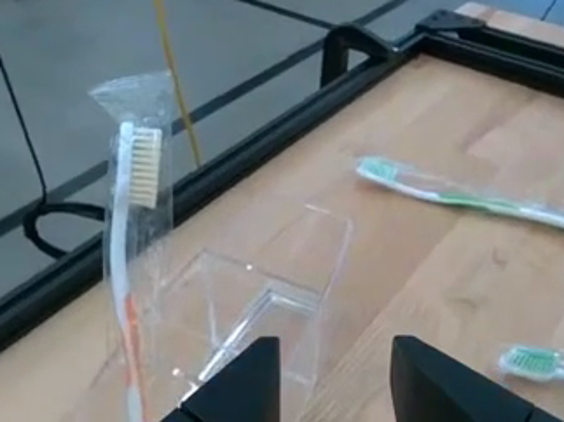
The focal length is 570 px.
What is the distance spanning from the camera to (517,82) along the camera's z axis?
0.59 m

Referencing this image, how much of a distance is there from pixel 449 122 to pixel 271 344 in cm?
46.9

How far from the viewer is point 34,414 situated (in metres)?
0.29

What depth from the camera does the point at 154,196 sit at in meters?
0.20

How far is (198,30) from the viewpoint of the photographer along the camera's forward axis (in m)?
2.73

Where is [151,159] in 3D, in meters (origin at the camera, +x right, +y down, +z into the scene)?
(-0.045, -0.017, 0.196)

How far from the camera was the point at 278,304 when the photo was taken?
358mm

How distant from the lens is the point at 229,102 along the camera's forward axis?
2.22 metres

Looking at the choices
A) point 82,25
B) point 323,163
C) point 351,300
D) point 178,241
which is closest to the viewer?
point 351,300

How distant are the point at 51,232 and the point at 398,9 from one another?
2170 millimetres

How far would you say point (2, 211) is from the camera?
5.588 ft

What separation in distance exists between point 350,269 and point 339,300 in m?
0.03

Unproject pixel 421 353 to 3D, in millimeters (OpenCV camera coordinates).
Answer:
(24, 24, 95)

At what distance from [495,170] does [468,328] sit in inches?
7.04

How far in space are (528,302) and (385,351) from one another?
4.18 inches

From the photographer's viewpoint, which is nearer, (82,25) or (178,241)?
(178,241)

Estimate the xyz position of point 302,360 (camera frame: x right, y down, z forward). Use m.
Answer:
(0.012, 0.087, 0.324)

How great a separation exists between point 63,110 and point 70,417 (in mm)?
2057

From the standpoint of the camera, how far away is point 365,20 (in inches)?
111.63

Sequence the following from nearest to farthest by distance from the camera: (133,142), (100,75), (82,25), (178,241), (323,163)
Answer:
(133,142) → (178,241) → (323,163) → (100,75) → (82,25)

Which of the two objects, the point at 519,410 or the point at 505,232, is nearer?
the point at 519,410

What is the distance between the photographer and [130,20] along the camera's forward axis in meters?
2.82
